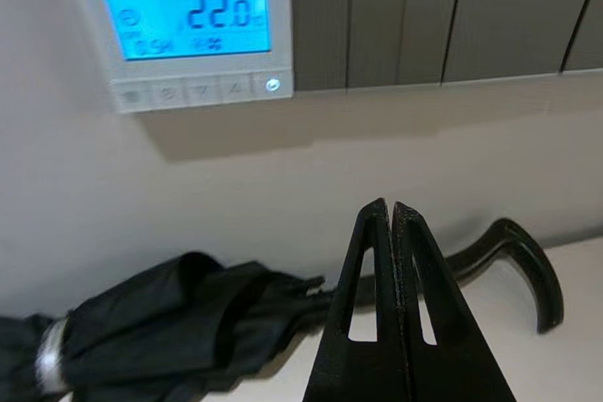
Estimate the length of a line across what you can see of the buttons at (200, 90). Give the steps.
Real size ≈ 1.5 cm
Endpoints: (186, 92), (218, 89)
Size in the image = √((218 - 186)² + (92 - 89)²) = 32 px
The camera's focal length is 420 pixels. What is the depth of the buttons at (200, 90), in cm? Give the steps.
Distance = focal length × real size / size in the image = 420 × 1.5 / 32 = 19.7 cm
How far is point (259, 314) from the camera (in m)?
0.264
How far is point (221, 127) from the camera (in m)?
0.242
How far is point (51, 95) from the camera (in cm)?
20.2
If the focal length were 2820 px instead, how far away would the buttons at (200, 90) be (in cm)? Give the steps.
Distance = focal length × real size / size in the image = 2820 × 1.5 / 32 = 132.2 cm
